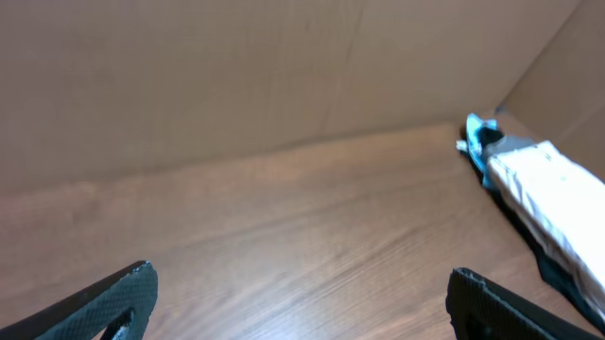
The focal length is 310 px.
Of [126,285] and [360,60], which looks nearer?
[126,285]

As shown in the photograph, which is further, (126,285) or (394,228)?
(394,228)

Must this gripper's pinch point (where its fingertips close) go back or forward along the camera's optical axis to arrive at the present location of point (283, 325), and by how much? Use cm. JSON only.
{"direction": "forward", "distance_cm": 31.1}

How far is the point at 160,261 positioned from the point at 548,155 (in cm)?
82.0

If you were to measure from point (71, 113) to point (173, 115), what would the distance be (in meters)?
0.127

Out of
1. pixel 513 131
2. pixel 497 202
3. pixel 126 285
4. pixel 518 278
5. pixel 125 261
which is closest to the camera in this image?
pixel 126 285

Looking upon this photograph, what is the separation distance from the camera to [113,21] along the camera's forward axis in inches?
13.37

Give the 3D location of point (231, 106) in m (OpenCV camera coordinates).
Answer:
(-0.119, -0.106, 0.502)

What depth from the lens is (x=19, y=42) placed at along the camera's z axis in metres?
0.320

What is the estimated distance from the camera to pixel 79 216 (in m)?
0.450

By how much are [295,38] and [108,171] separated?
36.9 centimetres

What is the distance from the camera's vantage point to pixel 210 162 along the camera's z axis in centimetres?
57.1

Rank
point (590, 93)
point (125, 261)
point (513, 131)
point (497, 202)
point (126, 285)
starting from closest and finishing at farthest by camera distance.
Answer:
point (126, 285)
point (125, 261)
point (497, 202)
point (590, 93)
point (513, 131)

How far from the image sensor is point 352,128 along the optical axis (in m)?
0.703

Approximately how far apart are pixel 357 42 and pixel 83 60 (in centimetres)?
39.8

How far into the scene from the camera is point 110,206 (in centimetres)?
47.1

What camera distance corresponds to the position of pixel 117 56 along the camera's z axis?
1.213 ft

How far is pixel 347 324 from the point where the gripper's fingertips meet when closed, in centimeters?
37.9

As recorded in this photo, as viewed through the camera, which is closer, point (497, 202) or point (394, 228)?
point (394, 228)

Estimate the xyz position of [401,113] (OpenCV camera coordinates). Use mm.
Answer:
(236, -139, 743)

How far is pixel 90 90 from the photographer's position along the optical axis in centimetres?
38.7

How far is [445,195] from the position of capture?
640 millimetres

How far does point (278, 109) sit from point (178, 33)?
215 mm

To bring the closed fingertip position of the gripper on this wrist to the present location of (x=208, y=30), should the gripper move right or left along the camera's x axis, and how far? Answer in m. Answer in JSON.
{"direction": "left", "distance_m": 0.122}

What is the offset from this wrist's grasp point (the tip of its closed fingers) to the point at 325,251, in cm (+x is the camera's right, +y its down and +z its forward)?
(3.6, 9.6, 39.9)

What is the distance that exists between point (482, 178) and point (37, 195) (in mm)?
852

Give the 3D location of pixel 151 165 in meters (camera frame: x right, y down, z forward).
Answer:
(-0.262, -0.009, 0.528)
